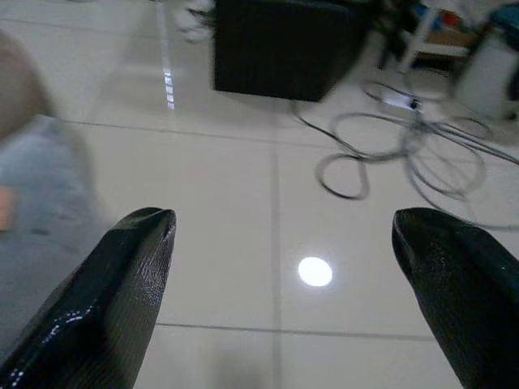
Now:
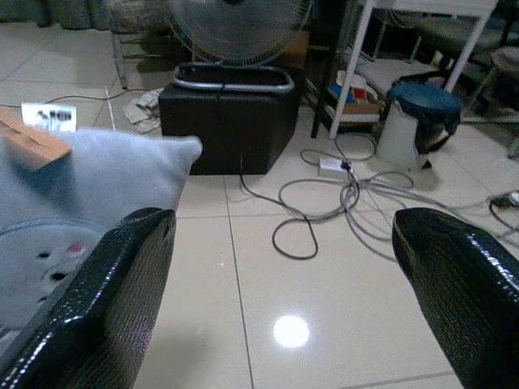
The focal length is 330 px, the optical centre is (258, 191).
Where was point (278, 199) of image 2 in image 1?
[330, 131]
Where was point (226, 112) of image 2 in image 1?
[287, 21]
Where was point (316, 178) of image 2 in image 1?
[377, 114]
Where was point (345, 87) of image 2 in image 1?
[432, 8]
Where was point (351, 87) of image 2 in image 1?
[440, 9]
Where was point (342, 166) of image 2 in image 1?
[409, 105]
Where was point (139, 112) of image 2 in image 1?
[191, 18]
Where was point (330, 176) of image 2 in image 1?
[393, 114]
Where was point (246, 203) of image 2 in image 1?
[294, 131]
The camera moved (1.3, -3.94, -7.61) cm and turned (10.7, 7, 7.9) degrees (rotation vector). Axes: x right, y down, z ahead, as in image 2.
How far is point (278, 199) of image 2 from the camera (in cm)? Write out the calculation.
Match in image 1: (330, 131)
Lens distortion: small
Corrected for the turn = (330, 131) rotated by (-10.7, -7, -7.9) degrees = (283, 187)
Parallax in y = 187 - 199 = -12 px
Pixels from centre = 187 - 191 = -4 px
Depth = (focal length × move down - pixels from centre × move ahead) / parallax = (330 × (-3.94) - (-4) × (-7.61)) / (-12) = (-1300.2 - 30.44) / (-12) = -1330.64 / (-12) = 110.9 cm
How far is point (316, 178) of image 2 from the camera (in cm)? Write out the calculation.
Match in image 1: (377, 114)
Lens distortion: small
Corrected for the turn = (377, 114) rotated by (-10.7, -7, -7.9) degrees = (324, 166)
Parallax in y = 166 - 178 = -12 px
Pixels from centre = 166 - 191 = -25 px
Depth = (focal length × move down - pixels from centre × move ahead) / parallax = (330 × (-3.94) - (-25) × (-7.61)) / (-12) = (-1300.2 - 190.25) / (-12) = -1490.45 / (-12) = 124.2 cm
